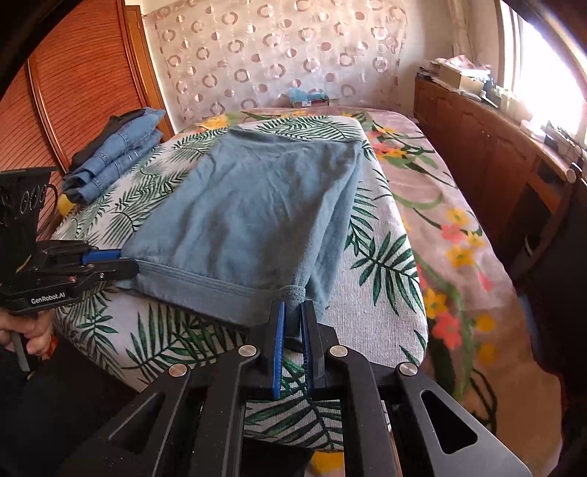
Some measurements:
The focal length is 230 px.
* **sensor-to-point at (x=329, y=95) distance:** 1625 mm
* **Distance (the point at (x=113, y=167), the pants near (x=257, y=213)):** 396 mm
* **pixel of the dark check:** not in the image
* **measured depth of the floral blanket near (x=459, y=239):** 487 mm
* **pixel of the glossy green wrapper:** not visible
